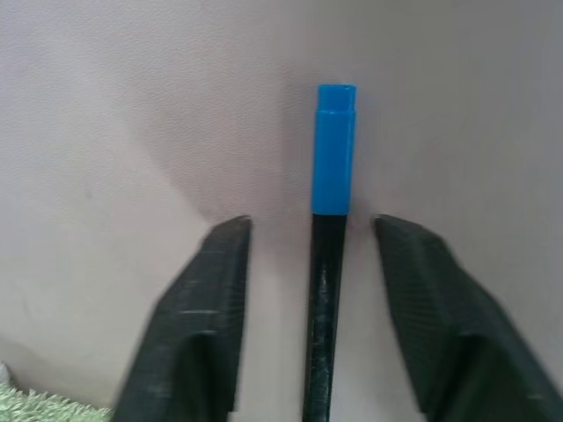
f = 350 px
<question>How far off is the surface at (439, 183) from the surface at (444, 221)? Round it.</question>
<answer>0.01m</answer>
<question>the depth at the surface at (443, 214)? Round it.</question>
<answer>0.10m</answer>
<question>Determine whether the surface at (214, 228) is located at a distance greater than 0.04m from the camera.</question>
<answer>yes</answer>
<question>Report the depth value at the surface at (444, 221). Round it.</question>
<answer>0.10m</answer>
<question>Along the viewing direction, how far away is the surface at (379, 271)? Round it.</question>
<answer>0.10m</answer>
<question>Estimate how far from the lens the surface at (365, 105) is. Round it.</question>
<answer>0.09m</answer>
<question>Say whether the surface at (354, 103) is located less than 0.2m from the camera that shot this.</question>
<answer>yes</answer>
